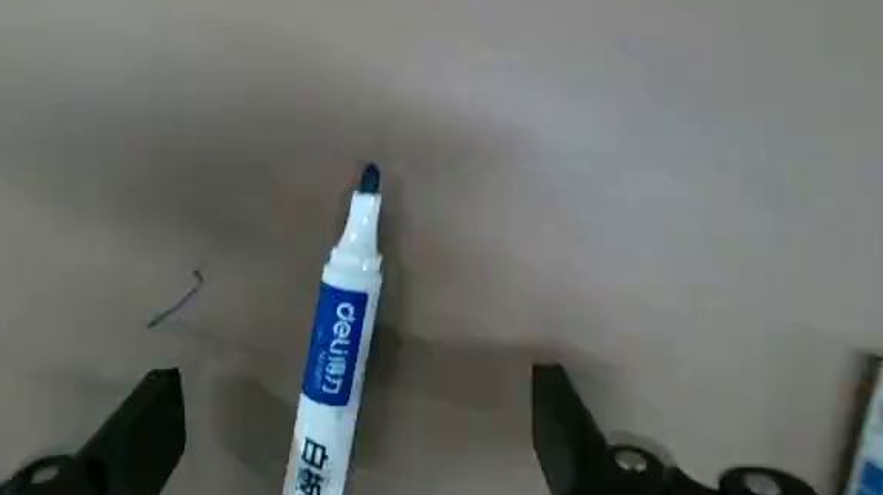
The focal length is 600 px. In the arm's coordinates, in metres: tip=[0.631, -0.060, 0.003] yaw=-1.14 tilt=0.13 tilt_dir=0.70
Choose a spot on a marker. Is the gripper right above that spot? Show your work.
Marker: pixel (339, 335)
Spot straight below the gripper: (363, 370)
Gap right in the image ≈ -0.005 m
Gap up in the image ≈ 0.013 m
Image right, in the arm's axes = (cos(yaw), sin(yaw)) = (cos(-1.14), sin(-1.14)) = (0.418, -0.909)
Image up, in the arm's axes = (-sin(yaw), cos(yaw)) = (0.909, 0.418)
Move = gap right × image right + gap up × image up = -0.005 × (0.418, -0.909) + 0.013 × (0.909, 0.418) = (0.010, 0.010) m
New position = tip + move = (0.631, -0.060) + (0.010, 0.010) = (0.641, -0.050) m
Length of the move = √(0.010² + 0.010²) = 0.014 m
Lined up (within 0.02 m)? 0.014 < 0.02, so yes
